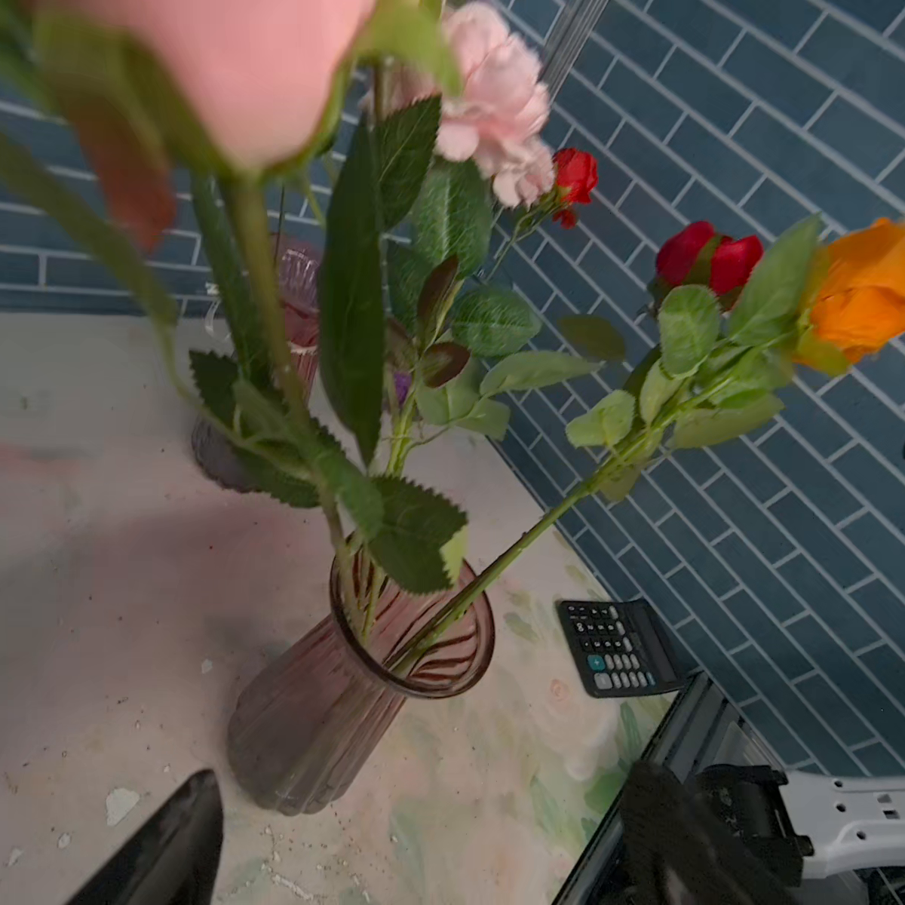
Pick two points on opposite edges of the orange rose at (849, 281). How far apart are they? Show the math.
Physical size ≈ 4.9 cm
Edges: (826, 249), (891, 338)
Apparent size = √((891 − 826)² + (338 − 249)²) = 110 px
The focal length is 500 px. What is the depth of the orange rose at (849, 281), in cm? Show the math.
Depth = focal length × physical size / apparent size = 500 × 4.9 / 110 = 22.3 cm
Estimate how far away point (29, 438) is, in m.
0.448
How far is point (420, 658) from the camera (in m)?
0.287
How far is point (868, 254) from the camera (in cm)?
23.2
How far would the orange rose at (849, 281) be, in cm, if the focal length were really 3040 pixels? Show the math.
Depth = focal length × physical size / apparent size = 3040 × 4.9 / 110 = 135.4 cm
